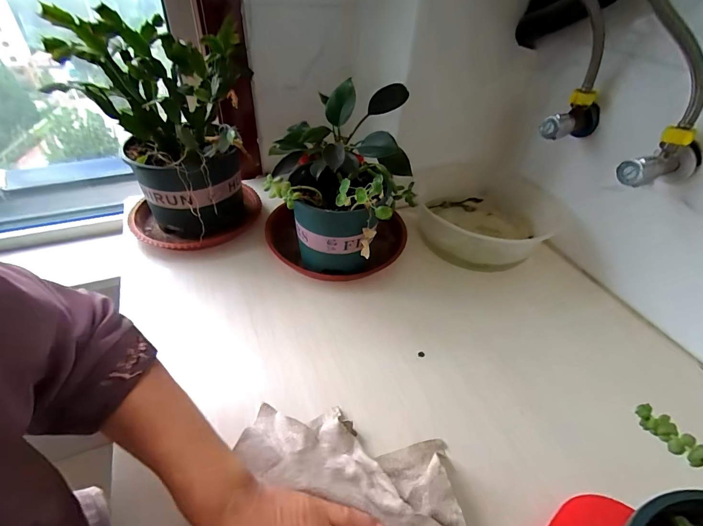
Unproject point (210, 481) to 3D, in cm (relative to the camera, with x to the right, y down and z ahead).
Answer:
(-11.0, 17.0, 27.7)

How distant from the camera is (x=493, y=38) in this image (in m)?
0.54

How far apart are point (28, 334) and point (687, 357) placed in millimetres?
699

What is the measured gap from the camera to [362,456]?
0.34 meters

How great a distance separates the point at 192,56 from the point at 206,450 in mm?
460

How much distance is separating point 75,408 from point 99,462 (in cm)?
18.8

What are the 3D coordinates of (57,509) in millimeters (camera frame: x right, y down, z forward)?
(-174, 146, 211)

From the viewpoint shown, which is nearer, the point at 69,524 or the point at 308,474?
the point at 69,524

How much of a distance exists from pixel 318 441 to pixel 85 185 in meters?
1.07

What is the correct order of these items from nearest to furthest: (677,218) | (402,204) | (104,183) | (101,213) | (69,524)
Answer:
(69,524) → (677,218) → (402,204) → (101,213) → (104,183)

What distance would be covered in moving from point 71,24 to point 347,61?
1.631 ft

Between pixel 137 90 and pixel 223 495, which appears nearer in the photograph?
pixel 223 495

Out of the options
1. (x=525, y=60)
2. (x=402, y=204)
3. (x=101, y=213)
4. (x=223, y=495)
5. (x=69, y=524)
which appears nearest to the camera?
(x=69, y=524)

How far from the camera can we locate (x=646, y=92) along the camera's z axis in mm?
454

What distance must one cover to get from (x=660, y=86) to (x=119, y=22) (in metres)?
0.66

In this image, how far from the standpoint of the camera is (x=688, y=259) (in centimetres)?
46.2

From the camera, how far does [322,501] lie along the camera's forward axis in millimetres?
311

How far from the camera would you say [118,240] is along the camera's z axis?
2.731ft

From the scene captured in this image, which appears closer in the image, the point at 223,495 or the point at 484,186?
the point at 223,495

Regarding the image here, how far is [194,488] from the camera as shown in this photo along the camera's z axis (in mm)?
272

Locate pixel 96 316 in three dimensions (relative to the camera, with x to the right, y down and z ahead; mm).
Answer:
(-211, 45, 295)

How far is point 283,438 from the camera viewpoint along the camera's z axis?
1.164 ft

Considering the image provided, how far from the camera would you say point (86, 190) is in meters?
1.01
